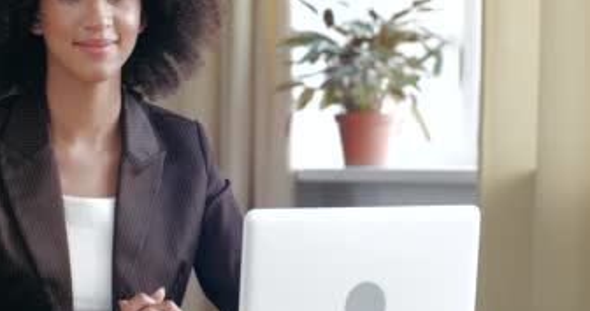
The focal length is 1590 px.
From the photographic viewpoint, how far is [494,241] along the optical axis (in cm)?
330

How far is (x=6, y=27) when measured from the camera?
230 cm

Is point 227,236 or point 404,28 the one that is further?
point 404,28

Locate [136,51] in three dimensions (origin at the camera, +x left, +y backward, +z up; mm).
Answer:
(248, -2476, 162)

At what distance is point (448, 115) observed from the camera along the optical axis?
405 centimetres

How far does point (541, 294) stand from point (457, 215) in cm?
139

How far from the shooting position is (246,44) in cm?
408

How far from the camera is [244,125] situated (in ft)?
13.4

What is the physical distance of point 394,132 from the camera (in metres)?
3.91

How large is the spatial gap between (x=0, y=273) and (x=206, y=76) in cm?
204

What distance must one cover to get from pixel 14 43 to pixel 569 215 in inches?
48.7

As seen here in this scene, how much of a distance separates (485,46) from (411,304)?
162 cm

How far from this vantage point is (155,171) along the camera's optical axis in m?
2.29

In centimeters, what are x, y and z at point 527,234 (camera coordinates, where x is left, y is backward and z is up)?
(-48, -326, -16)

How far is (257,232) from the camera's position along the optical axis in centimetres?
162

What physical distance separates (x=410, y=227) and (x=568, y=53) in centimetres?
143

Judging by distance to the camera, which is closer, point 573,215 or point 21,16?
point 21,16

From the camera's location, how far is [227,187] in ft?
7.91

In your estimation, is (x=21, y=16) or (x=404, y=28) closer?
(x=21, y=16)

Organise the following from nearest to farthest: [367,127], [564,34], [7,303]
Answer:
[7,303]
[564,34]
[367,127]

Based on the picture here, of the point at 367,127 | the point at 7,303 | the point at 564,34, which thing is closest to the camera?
the point at 7,303

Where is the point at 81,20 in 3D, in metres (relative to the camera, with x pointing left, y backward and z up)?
(0.29, -2.18, 0.19)

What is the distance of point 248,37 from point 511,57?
100 cm
